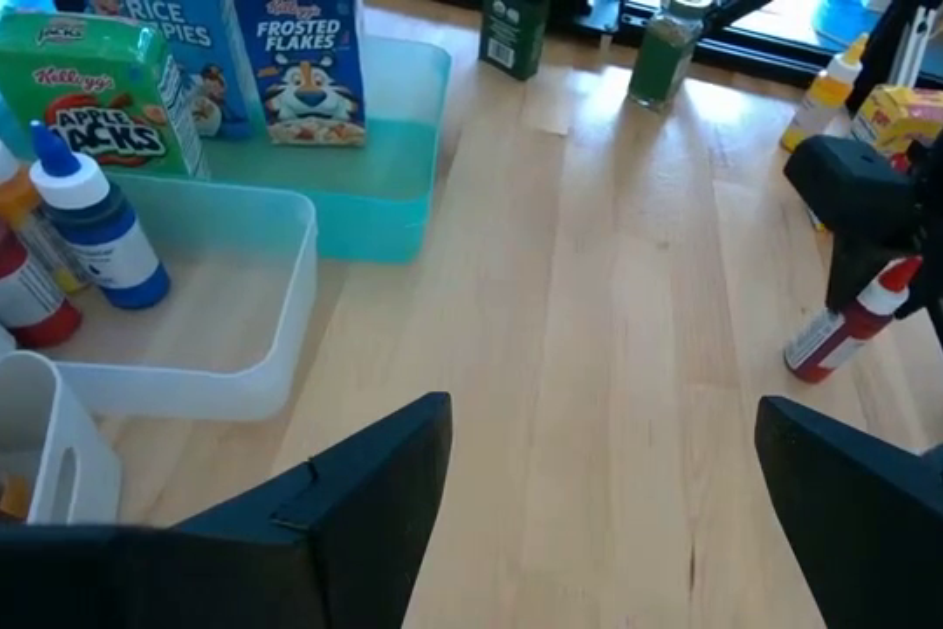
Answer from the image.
<question>Can you estimate how wide the blue bottle actually is? Give it in cm. Number only.</question>
<answer>3.4</answer>
<question>what length is the blue bottle
Give it in cm. Number only.</question>
<answer>11.4</answer>
<question>What depth does the camera see the box seen at (84, 72) at? Give it in cm. Number only.</question>
<answer>29.1</answer>
